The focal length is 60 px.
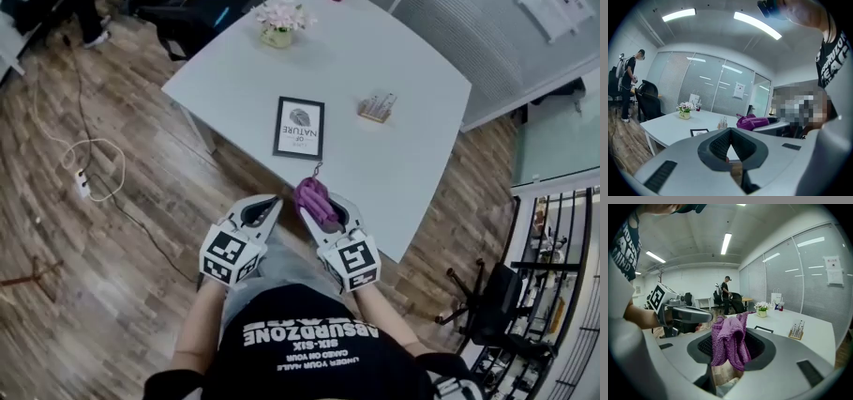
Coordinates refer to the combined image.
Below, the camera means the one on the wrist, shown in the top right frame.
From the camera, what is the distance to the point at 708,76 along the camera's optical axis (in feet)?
5.302

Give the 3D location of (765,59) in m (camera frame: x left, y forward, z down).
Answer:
(-1.612, 2.111, -1.813)

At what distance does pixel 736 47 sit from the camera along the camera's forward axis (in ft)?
6.030

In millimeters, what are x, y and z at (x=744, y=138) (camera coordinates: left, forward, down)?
(-18, 67, 53)

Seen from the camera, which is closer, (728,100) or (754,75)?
(728,100)

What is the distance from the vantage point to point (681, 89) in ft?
4.702

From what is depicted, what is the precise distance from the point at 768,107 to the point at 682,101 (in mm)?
2966

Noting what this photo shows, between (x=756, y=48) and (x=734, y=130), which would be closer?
(x=734, y=130)

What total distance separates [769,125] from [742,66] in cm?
215.2

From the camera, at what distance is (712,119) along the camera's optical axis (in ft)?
2.553

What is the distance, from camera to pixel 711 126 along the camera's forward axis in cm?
57.1

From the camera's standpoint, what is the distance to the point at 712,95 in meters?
1.625

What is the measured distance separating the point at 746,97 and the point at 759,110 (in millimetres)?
794

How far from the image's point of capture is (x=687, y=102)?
0.549 metres

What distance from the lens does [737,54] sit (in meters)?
1.844

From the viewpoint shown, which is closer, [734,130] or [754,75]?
[734,130]

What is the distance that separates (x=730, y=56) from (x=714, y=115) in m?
2.002

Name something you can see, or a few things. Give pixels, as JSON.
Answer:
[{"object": "person", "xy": [629, 82]}]
